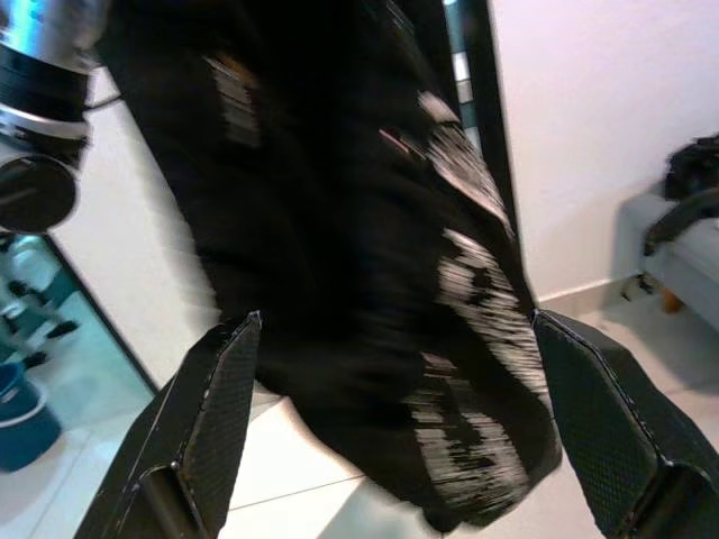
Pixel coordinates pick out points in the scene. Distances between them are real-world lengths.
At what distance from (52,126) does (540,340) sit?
35.4 centimetres

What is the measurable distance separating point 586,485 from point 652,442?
0.025 meters

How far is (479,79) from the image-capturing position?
38.33 inches

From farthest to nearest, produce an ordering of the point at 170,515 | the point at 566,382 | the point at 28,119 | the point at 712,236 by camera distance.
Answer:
the point at 712,236, the point at 28,119, the point at 566,382, the point at 170,515

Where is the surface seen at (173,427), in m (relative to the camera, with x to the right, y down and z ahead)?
(-0.029, 0.027, 0.072)

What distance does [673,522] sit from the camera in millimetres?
71

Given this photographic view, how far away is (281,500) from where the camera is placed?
0.962 m

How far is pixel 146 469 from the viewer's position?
6.7 centimetres

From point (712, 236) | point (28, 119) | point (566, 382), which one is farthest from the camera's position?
point (712, 236)

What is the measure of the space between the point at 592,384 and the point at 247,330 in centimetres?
6.9

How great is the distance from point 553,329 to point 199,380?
7.6 centimetres

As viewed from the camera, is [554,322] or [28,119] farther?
[28,119]

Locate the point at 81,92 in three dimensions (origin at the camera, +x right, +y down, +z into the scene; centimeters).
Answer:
(-19.9, -12.0, 32.8)

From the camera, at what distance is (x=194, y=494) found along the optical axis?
0.070 m

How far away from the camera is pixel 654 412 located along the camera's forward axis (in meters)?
0.073

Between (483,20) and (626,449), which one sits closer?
(626,449)

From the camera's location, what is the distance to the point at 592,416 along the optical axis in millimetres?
85

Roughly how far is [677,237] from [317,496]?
90.6cm

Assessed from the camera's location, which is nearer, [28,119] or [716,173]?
[28,119]

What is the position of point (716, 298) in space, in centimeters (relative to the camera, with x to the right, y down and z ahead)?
(67.6, 7.2, 85.8)

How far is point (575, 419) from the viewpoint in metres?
0.092

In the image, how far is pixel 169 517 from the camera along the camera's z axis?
70 mm

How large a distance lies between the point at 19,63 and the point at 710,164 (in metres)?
1.113
